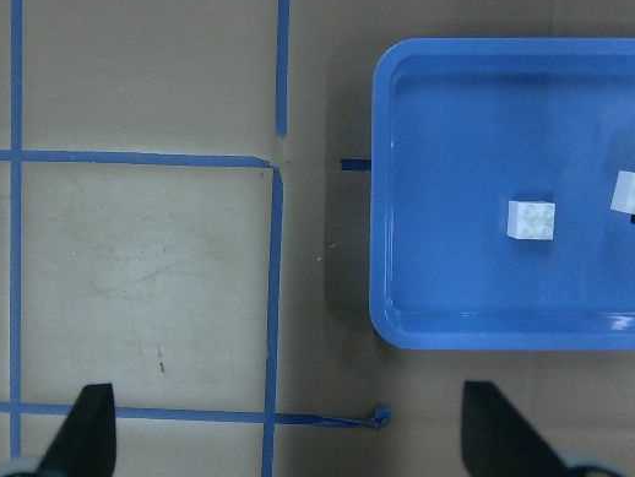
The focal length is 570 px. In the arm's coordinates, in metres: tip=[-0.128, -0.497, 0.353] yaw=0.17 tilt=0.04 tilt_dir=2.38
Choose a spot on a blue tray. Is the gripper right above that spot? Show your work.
Blue tray: at (484, 122)
Going straight down, the gripper lands at: (271, 220)
Gap right in the picture ≈ 0.190 m
Gap up in the picture ≈ 0.086 m
Picture right, in the arm's axes = (cos(yaw), sin(yaw)) = (cos(0.17), sin(0.17)) = (0.986, 0.169)
Picture up, in the arm's axes = (-sin(yaw), cos(yaw)) = (-0.169, 0.986)
Move = gap right × picture right + gap up × picture up = 0.190 × (0.986, 0.169) + 0.086 × (-0.169, 0.986) = (0.173, 0.117) m
New position = tip + move = (-0.128, -0.497) + (0.173, 0.117) = (0.045, -0.380) m
Distance to move = √(0.173² + 0.117²) = 0.209 m
Lined up (within 0.02 m)? 0.209 ≥ 0.02, so no
